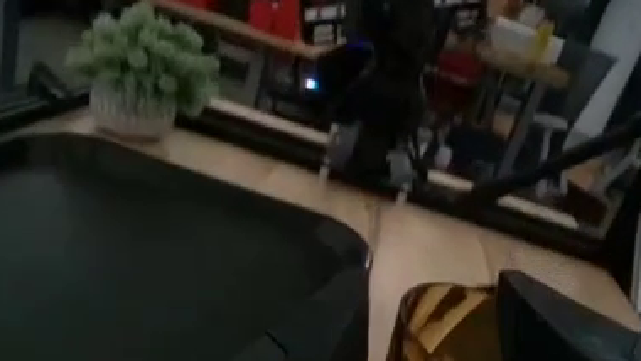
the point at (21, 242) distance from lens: 16.4 inches
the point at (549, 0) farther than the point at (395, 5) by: 158.4 inches
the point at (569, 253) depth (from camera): 29.3 inches
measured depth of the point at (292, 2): 90.8 inches
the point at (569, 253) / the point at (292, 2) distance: 72.0 inches
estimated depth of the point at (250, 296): 17.0 inches
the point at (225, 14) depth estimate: 93.1 inches
